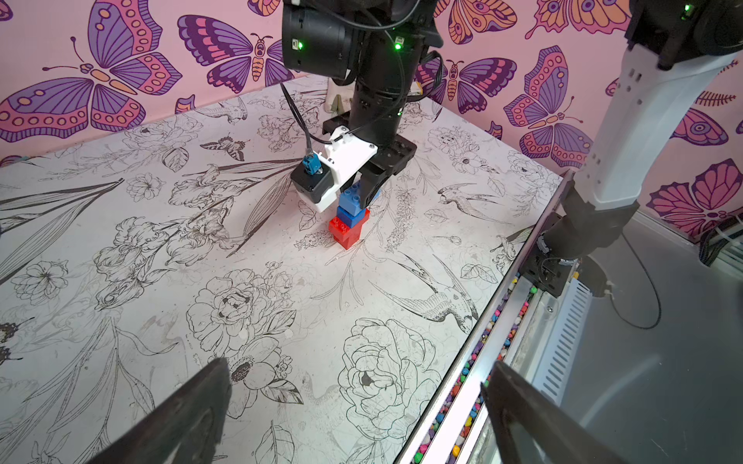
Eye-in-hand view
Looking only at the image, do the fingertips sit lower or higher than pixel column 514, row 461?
In the image, the fingertips appear higher than pixel column 514, row 461.
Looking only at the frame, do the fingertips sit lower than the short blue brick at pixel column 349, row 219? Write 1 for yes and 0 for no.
1.
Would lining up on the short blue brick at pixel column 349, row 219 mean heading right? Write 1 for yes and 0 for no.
0
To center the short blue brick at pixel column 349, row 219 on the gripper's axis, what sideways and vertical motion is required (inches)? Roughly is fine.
The gripper should go 1 in left and 3 in down.
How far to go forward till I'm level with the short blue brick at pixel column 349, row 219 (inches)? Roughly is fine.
It's 11 in.
